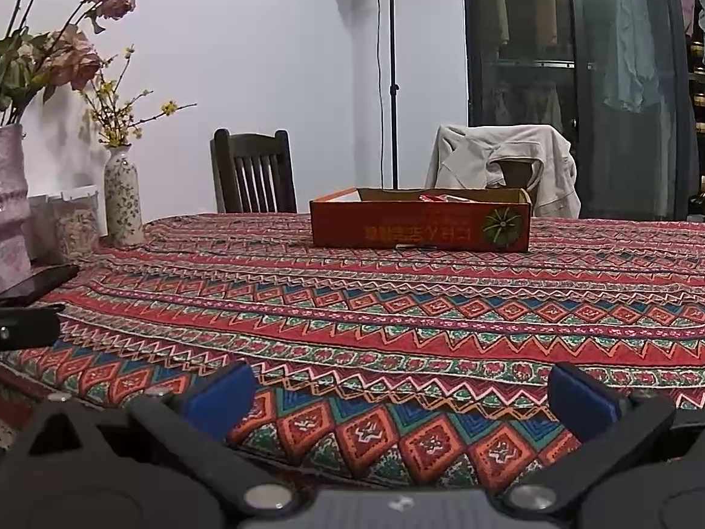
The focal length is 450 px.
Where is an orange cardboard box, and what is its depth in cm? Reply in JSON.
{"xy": [356, 216], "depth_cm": 66.0}
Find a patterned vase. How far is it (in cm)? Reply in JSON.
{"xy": [123, 216], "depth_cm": 71.9}
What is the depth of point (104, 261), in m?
0.59
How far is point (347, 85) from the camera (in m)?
2.16
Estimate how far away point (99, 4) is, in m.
0.56
